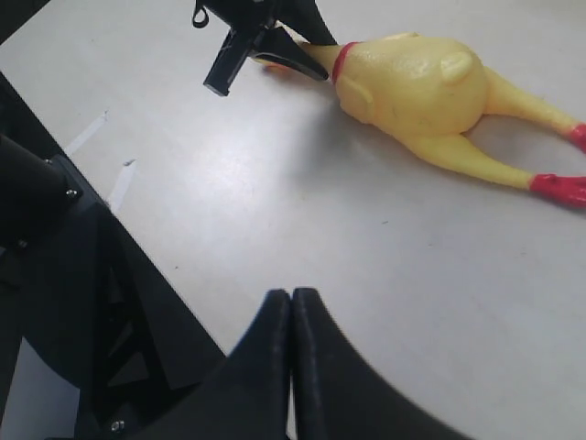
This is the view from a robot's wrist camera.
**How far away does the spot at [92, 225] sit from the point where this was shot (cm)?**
47.4 centimetres.

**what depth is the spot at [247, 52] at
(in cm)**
36.0 centimetres.

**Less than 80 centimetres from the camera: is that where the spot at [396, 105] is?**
Yep.

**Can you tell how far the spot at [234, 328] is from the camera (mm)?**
375 millimetres.

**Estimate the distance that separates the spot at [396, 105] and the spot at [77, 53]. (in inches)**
22.2 inches.

